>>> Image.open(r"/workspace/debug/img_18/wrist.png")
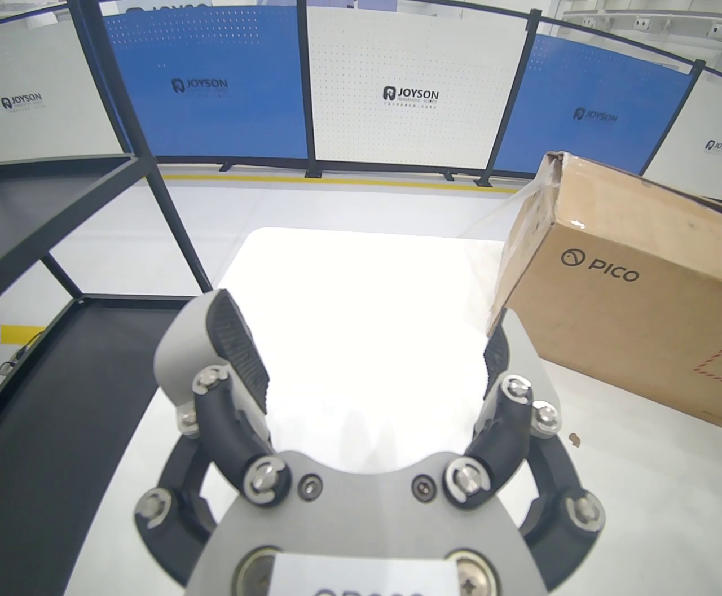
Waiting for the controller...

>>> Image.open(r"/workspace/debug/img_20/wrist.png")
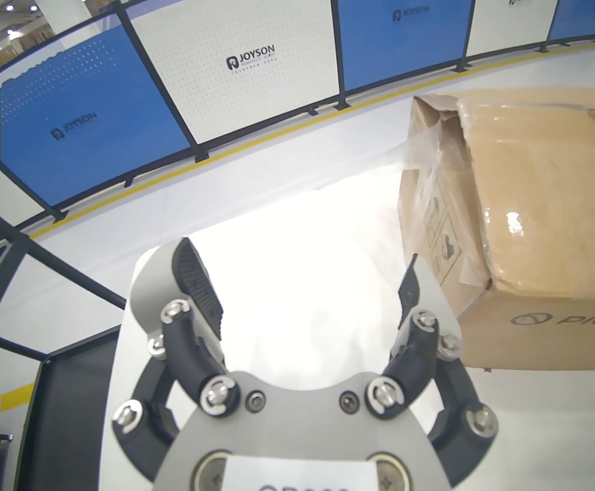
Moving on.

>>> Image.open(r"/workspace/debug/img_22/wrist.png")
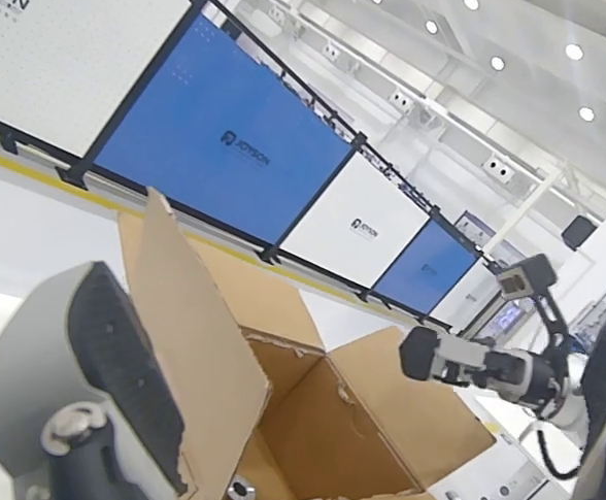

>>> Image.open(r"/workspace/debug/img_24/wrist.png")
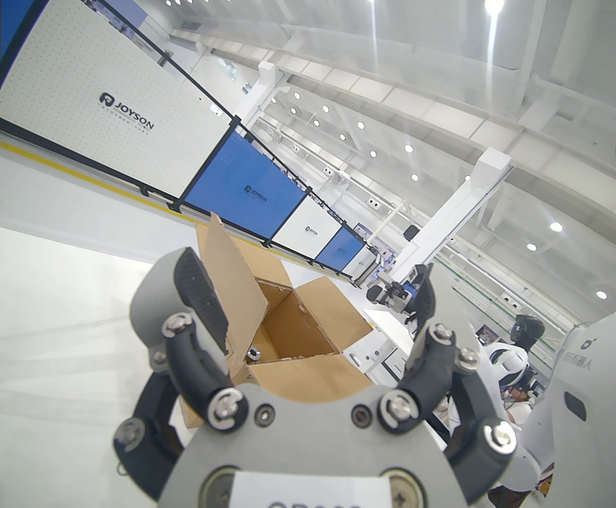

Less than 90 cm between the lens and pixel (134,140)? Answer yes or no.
no
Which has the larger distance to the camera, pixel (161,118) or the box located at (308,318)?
pixel (161,118)
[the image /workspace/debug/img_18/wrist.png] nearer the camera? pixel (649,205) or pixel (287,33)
pixel (649,205)
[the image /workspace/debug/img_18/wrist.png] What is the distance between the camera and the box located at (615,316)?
23.9 cm
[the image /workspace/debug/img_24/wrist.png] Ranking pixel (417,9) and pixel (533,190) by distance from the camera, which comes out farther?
pixel (533,190)
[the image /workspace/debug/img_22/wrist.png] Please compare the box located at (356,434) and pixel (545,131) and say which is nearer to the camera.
the box located at (356,434)
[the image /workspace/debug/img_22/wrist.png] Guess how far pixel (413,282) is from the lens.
537.2 cm
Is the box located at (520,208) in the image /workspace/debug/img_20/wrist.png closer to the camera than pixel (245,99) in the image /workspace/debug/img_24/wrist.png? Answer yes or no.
yes
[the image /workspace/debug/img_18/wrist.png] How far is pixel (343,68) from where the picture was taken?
176.0 cm
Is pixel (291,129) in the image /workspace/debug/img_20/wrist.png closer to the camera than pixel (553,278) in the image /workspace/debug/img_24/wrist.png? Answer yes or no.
yes
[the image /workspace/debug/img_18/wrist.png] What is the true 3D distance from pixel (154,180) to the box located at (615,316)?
68.2 cm
